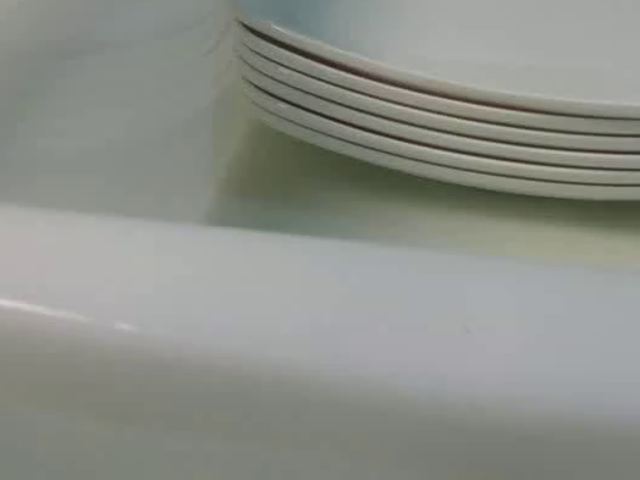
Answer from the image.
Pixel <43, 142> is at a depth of 0.285 meters.
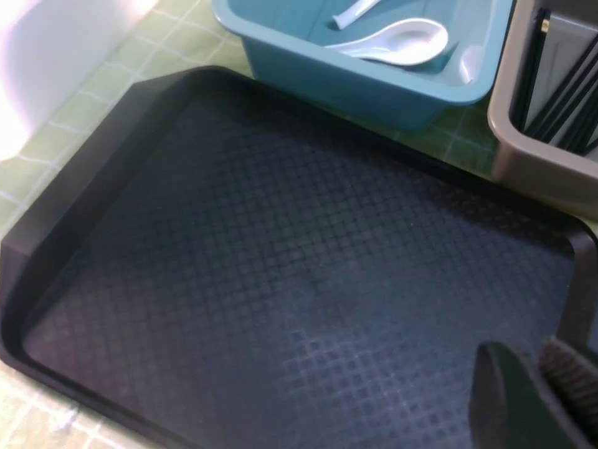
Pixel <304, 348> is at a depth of 0.416 meters.
